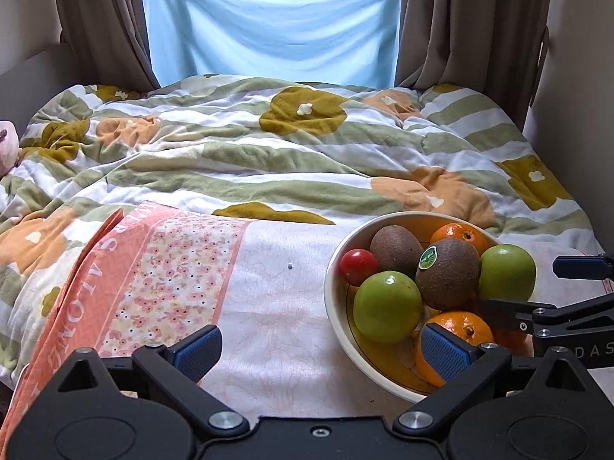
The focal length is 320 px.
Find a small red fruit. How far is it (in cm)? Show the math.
Pixel: (359, 266)
Edges: (342, 276), (373, 254)
Size in the image = √((373 - 342)² + (276 - 254)²) = 38 px
Real size ≈ 3.2 cm
Distance = focal length × real size / size in the image = 320 × 3.2 / 38 = 26.9 cm
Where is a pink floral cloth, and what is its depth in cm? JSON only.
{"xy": [153, 283], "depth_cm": 29.0}
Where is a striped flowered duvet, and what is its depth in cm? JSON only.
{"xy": [283, 158], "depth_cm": 75.5}
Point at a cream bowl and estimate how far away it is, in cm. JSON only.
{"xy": [339, 313], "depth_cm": 24.2}
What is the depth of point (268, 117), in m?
0.888
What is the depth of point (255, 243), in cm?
33.2
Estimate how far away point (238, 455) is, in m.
0.051
